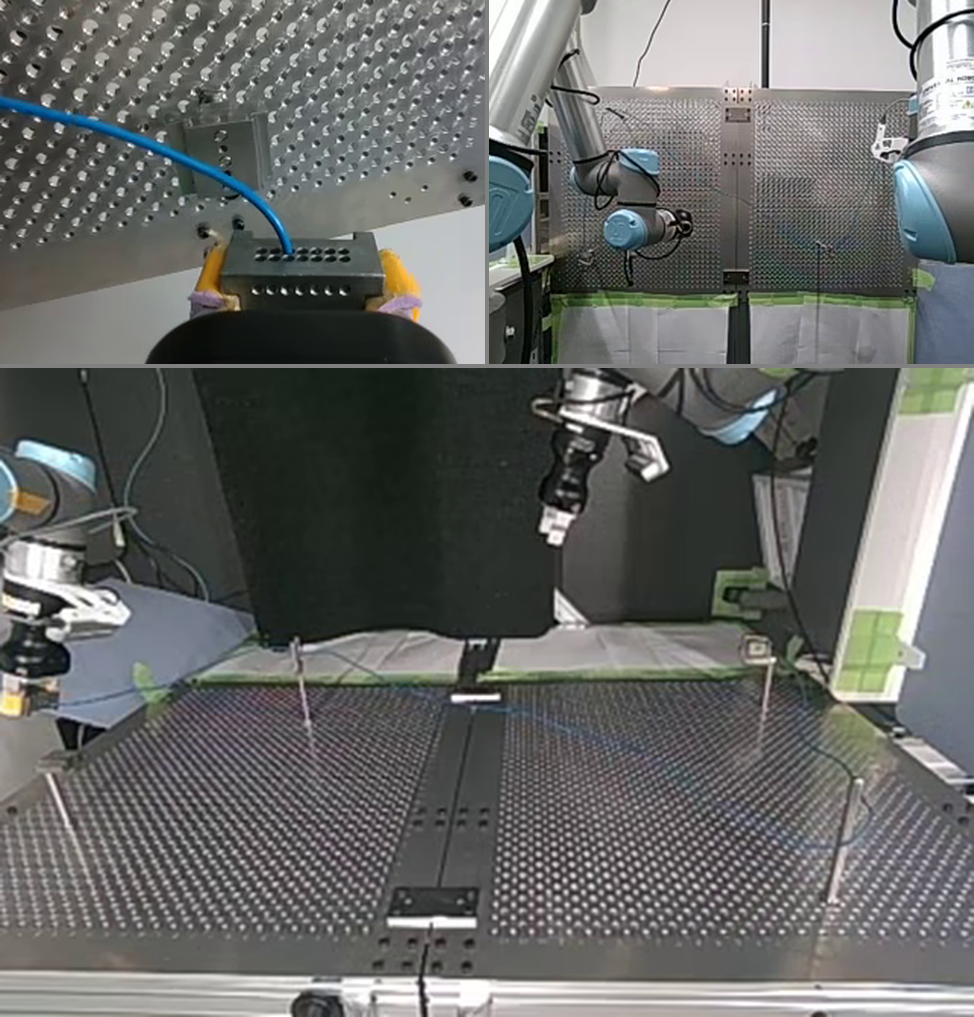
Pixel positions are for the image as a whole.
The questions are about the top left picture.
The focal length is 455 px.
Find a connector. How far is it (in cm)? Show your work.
Location: (301, 263)
Endpoints: (221, 269), (382, 271)
Apparent size = sqrt((382 - 221)**2 + (271 - 269)**2) = 161 px
True size ~ 4.2 cm
Depth = focal length * true size / apparent size = 455 * 4.2 / 161 = 11.9 cm
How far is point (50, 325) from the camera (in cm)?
58.6
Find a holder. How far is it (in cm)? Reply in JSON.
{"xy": [241, 143], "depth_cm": 20.5}
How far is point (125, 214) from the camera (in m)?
0.355
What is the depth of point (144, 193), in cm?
34.7
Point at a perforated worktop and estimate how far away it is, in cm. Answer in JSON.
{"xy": [368, 84], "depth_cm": 33.1}
